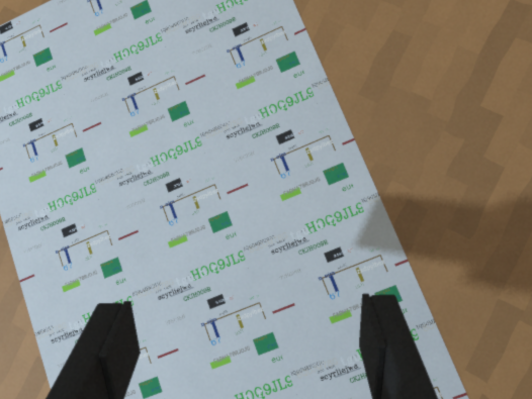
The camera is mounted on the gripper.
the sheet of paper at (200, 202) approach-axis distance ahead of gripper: 4.0 inches
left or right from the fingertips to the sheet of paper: Left
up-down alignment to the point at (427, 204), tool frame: Up by 0.1 inches
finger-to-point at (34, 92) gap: 8.3 inches
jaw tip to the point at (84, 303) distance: 5.7 inches
